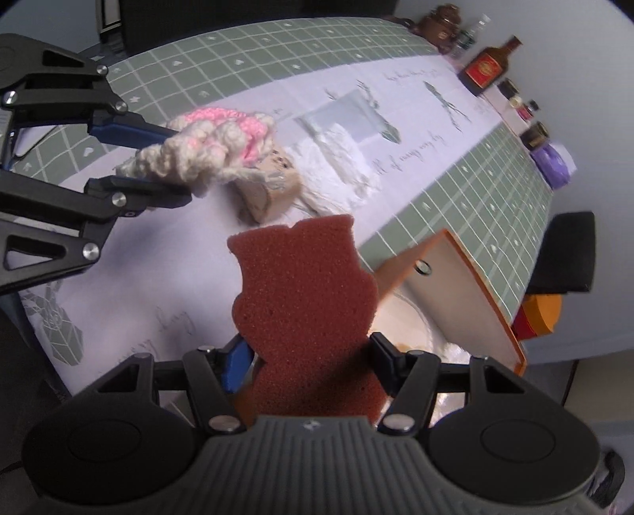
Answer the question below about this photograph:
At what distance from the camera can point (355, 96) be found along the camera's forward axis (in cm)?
47.9

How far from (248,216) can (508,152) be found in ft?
2.477

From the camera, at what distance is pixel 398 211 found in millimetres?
428

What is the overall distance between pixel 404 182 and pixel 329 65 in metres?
0.287

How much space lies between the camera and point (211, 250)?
317mm

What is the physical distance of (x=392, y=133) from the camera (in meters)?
0.480

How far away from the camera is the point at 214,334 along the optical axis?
0.963 feet

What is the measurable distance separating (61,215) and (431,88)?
30.57 inches

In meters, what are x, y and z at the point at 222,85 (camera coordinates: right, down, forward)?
(-0.140, -0.284, 0.386)

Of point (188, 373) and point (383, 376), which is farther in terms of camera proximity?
point (383, 376)

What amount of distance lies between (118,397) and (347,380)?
10.4cm

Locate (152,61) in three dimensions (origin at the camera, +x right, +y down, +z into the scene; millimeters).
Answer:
(-269, -345, 355)

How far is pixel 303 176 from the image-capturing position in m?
0.361

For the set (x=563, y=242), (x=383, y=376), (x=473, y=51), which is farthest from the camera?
(x=473, y=51)

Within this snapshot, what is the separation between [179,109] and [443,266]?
0.410 meters

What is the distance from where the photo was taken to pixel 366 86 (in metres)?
0.502

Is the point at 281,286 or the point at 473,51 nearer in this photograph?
the point at 281,286

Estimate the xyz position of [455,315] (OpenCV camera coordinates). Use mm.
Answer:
(186, 63, 351)

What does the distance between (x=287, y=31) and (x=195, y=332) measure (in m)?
0.605

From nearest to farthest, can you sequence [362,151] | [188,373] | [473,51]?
[188,373] < [362,151] < [473,51]

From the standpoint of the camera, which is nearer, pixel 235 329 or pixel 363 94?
pixel 235 329

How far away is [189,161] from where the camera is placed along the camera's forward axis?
4.85 inches

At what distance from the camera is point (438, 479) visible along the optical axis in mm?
37
